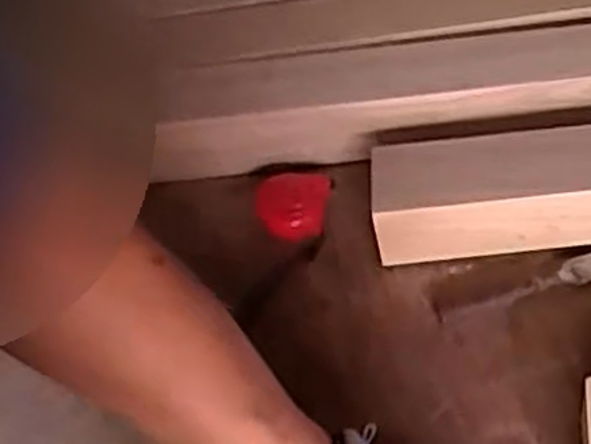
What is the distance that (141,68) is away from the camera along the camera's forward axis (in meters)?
0.911

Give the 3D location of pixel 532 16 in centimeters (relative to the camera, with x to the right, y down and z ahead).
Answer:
(24.0, -20.8, 85.6)

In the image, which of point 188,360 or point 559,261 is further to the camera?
point 559,261

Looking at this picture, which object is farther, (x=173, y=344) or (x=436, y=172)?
(x=436, y=172)

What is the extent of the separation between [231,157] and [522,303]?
1.044ft

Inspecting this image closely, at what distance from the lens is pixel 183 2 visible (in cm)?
98.1

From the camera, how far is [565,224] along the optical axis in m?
0.745

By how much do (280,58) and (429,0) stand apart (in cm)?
16.6

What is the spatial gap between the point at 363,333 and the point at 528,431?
0.165 meters

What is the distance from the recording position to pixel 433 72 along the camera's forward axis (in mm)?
828

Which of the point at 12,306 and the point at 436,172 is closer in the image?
the point at 12,306

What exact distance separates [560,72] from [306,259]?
296 millimetres

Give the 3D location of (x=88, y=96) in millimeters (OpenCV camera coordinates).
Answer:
(-188, -119, 874)

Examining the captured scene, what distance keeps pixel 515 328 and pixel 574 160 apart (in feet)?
0.502

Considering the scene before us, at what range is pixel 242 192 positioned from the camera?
91.1 centimetres

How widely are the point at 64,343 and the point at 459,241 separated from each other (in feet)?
1.295

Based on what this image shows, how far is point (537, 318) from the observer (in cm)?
72.5

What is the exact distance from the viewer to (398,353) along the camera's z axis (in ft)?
2.415

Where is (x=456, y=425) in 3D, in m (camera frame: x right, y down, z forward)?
(0.129, 0.162, 0.692)

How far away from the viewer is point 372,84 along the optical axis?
0.836m

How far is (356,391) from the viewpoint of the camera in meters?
0.732
